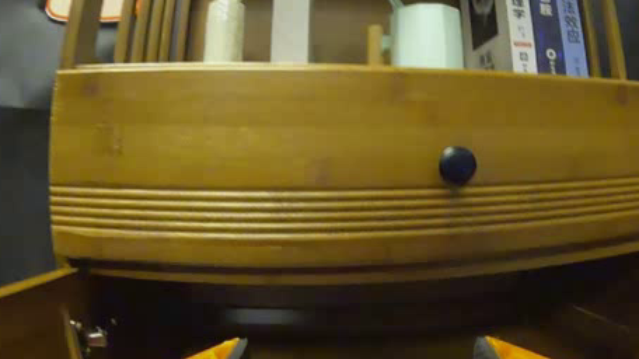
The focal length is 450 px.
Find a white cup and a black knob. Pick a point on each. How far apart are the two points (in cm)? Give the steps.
White cup: at (425, 24), depth: about 45.0 cm
Black knob: at (456, 157), depth: about 28.6 cm
Gap across the image: about 14.9 cm
Depth gap = 45.0 - 28.6 = 16.4 cm
Distance = sqrt(gap across the image^2 + depth gap^2) = sqrt(14.9^2 + 16.4^2) = 22.2 cm
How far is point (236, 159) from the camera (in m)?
0.27
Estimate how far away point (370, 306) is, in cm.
62.2
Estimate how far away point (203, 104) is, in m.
0.27
